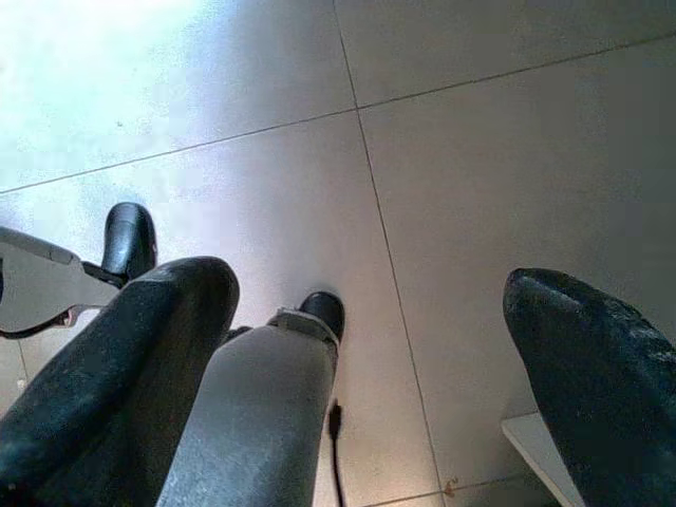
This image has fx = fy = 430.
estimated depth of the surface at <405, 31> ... 573 millimetres
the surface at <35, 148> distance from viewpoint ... 614 millimetres
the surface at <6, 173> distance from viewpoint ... 617 millimetres
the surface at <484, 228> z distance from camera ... 599 millimetres
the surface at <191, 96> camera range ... 599 millimetres
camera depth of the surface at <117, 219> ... 594 millimetres
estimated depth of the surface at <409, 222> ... 597 millimetres
